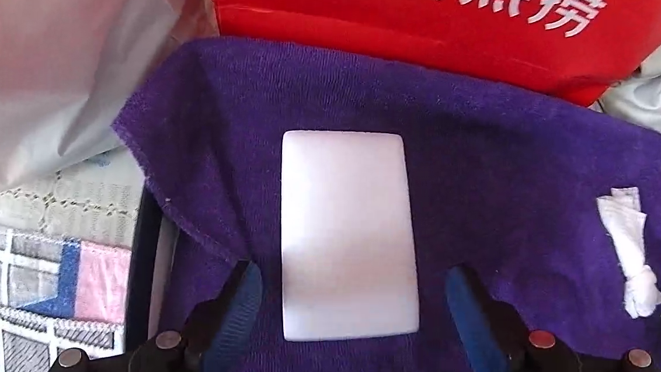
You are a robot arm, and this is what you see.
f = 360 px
<question>If the box drawn around the white sponge block located at (x=349, y=233) is expanded until it covers the knotted white tissue too, which vertical edge of the box stays where it was, the right or left one?
1) right
2) left</question>
<answer>2</answer>
<question>Does the knotted white tissue appear somewhere other than left of the photo's centre?
1) yes
2) no</question>
<answer>1</answer>
